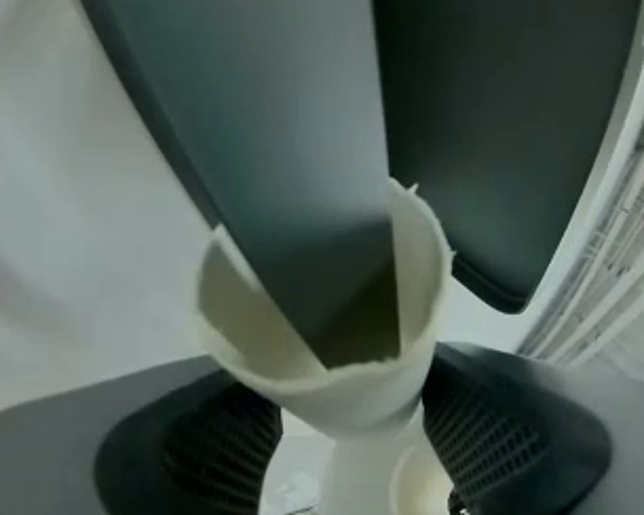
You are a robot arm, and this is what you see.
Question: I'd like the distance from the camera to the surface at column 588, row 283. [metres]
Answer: 1.905 metres

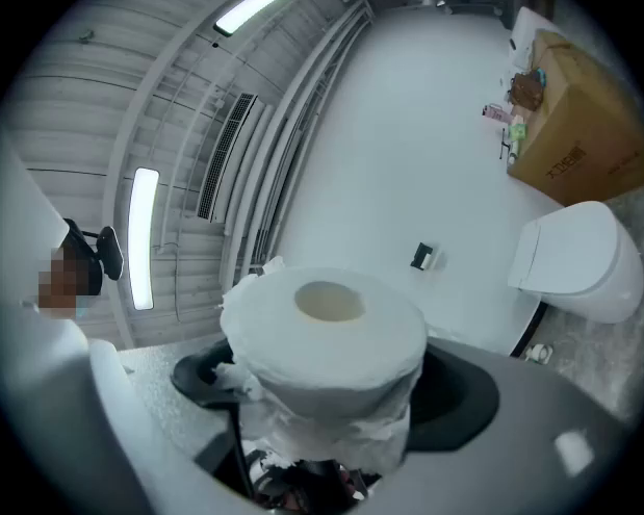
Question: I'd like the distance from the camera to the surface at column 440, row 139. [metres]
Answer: 0.979 metres

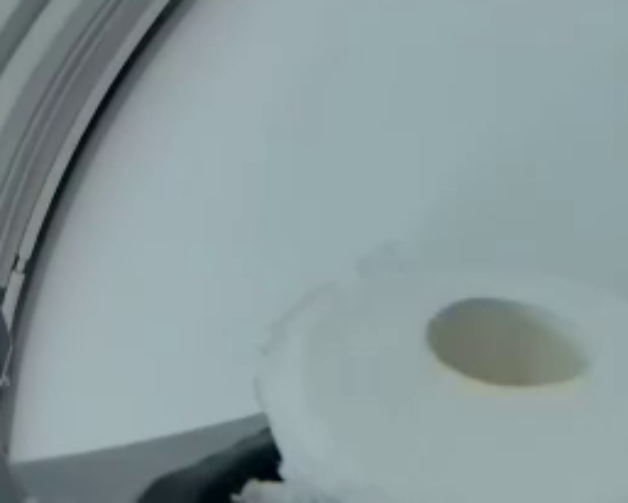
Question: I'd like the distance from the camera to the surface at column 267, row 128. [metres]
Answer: 0.622 metres

